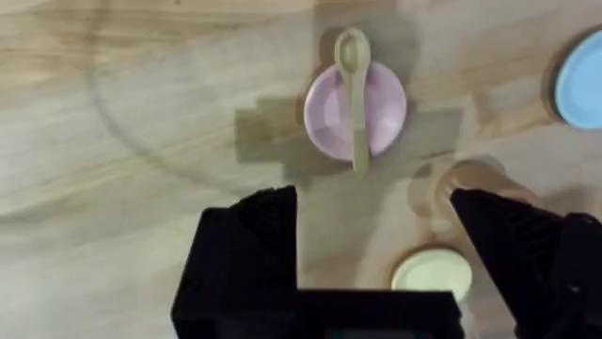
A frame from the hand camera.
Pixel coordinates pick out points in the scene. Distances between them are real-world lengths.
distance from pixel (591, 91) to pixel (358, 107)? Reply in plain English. About 193 millimeters, straight-line.
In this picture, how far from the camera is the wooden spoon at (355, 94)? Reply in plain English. 256 millimeters, roughly.
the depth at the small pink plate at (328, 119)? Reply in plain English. It's 270 millimeters away.
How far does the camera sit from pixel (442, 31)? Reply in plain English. Depth: 256 millimeters.
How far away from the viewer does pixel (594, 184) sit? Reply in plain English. Roughly 317 millimeters.
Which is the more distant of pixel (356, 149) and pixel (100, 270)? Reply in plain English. Pixel (100, 270) lies farther out.
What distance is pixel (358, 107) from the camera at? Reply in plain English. Looks like 261 millimeters.
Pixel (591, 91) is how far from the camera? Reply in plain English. Close to 277 millimeters.
